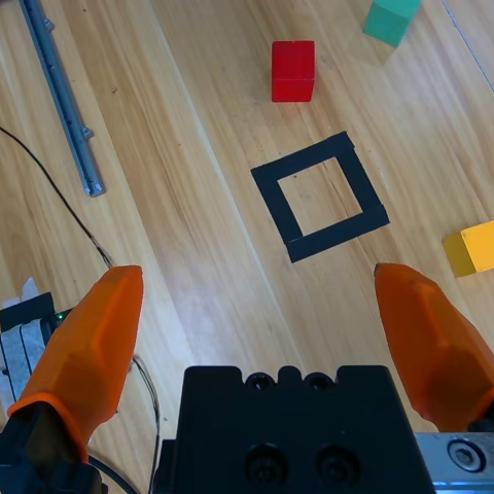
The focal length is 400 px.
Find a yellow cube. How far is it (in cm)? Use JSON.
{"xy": [481, 247], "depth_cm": 34.5}
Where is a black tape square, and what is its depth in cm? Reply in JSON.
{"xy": [302, 246], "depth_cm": 38.8}
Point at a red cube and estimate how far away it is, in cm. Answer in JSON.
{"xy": [292, 57], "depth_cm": 37.3}
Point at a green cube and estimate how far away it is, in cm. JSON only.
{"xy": [391, 15], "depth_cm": 38.0}
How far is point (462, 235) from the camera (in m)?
0.35
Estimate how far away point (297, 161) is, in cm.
40.0
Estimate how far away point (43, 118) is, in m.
0.42
